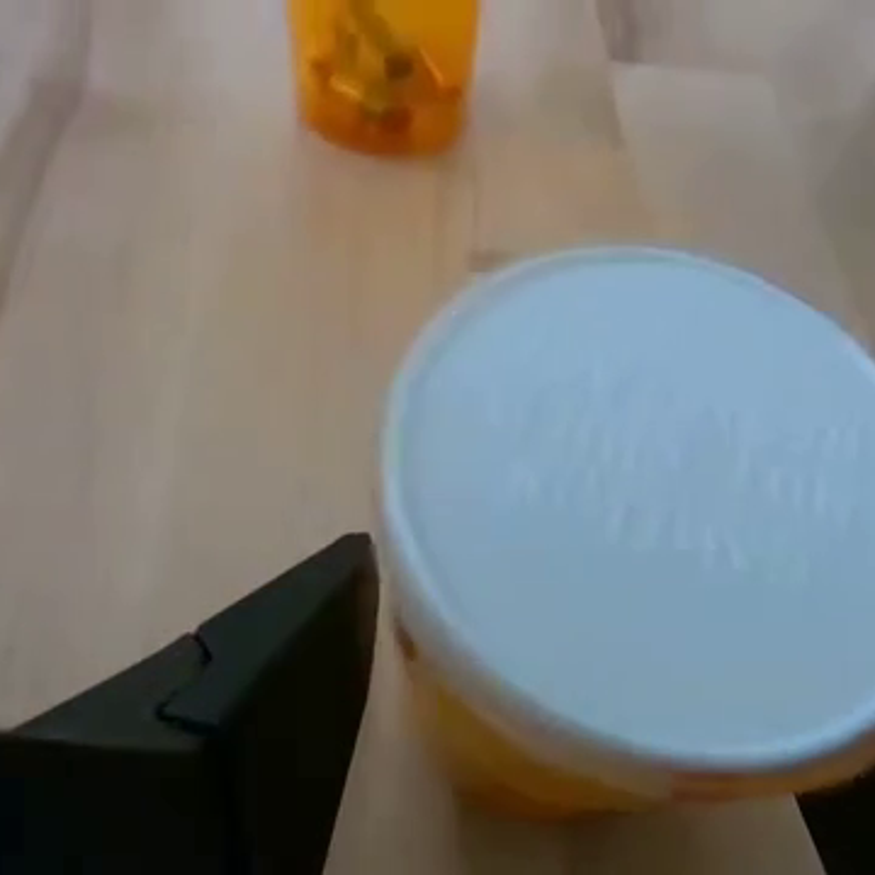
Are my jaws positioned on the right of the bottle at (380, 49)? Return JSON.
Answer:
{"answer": true}
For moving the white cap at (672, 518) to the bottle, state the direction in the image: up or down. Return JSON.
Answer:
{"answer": "up"}
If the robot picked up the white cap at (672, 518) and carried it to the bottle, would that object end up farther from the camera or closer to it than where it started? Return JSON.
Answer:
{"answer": "farther"}
